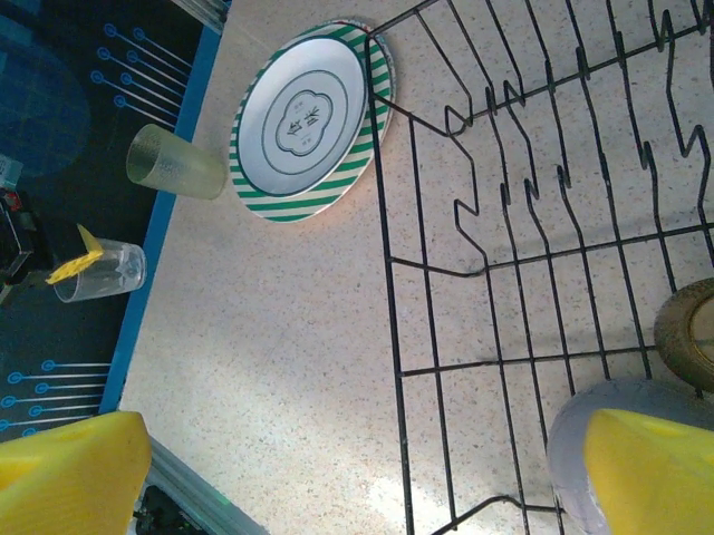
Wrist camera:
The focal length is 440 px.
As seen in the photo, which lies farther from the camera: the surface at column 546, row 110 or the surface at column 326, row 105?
the surface at column 326, row 105

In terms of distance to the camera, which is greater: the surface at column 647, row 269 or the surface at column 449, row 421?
the surface at column 449, row 421

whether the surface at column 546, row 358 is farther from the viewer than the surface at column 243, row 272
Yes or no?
no

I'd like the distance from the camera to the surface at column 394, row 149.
0.478 m

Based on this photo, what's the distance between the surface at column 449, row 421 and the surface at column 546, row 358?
0.106 m

